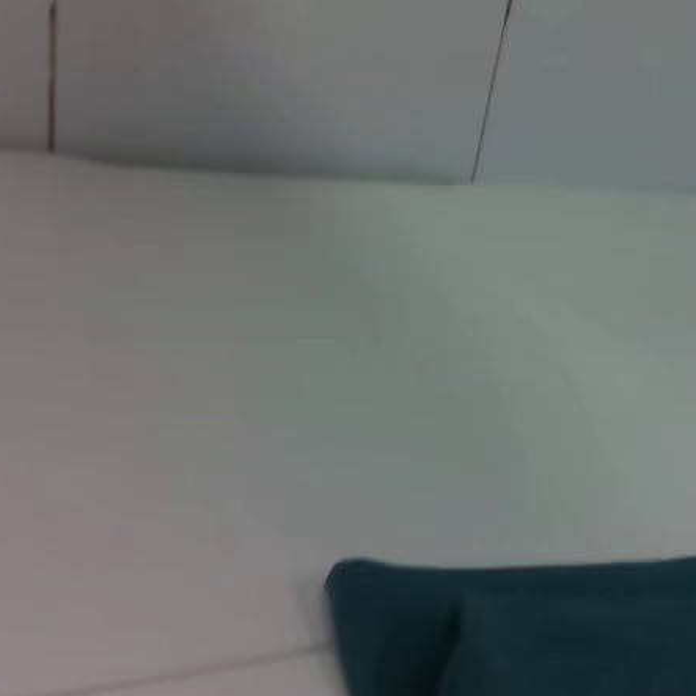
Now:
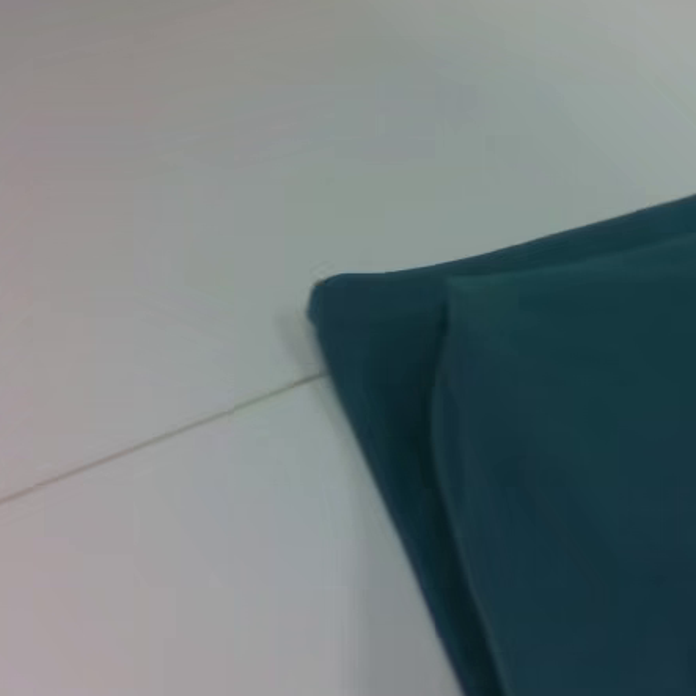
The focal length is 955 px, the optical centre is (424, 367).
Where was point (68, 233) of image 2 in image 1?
[120, 455]
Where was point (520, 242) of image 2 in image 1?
[514, 566]
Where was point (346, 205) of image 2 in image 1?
[368, 490]
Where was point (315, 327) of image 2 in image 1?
[331, 601]
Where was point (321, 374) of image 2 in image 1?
[329, 646]
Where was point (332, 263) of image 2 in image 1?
[351, 542]
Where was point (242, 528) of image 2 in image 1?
out of view
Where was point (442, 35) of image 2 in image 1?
[464, 358]
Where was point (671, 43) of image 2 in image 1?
[652, 418]
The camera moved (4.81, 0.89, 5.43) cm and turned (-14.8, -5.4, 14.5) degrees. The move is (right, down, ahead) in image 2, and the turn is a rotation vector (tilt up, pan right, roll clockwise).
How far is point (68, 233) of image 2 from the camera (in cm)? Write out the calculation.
In image 1: (120, 455)
Lens distortion: small
With the camera's turn undone = (120, 455) rotated by (14.8, 5.4, -14.5) degrees = (216, 271)
Disparity in x = 216 - 68 = 148 px
Pixels from centre = 216 - 424 = -208 px
Depth = (focal length × move right - pixels from centre × move ahead) / disparity = (955 × 4.81 - (-208) × 5.43) / 148 = (4593.55 - (-1129.44)) / 148 = 5722.99 / 148 = 38.7 cm
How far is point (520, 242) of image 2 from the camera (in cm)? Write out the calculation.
In image 1: (514, 566)
Lens distortion: small
With the camera's turn undone = (514, 566) rotated by (14.8, 5.4, -14.5) degrees = (619, 280)
Disparity in x = 619 - 520 = 99 px
Pixels from centre = 619 - 424 = 195 px
Depth = (focal length × move right - pixels from centre × move ahead) / disparity = (955 × 4.81 - 195 × 5.43) / 99 = (4593.55 - 1058.85) / 99 = 3534.7 / 99 = 35.7 cm
